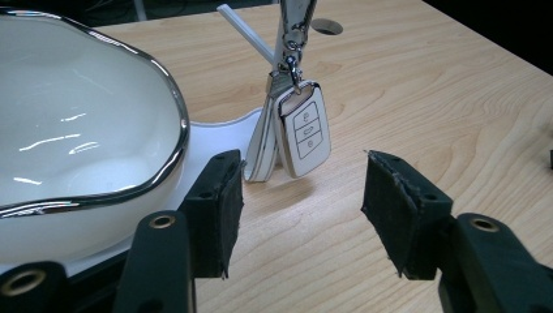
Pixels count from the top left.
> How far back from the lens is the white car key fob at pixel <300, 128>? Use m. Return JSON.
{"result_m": 0.194}
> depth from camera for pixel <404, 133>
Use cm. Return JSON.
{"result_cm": 29.1}
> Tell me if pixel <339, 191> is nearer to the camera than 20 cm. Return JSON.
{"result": false}
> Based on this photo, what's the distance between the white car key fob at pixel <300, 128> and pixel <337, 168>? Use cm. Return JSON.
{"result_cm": 7.6}
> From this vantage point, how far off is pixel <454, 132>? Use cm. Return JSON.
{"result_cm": 30.1}
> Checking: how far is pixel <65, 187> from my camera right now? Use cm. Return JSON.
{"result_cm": 18.9}
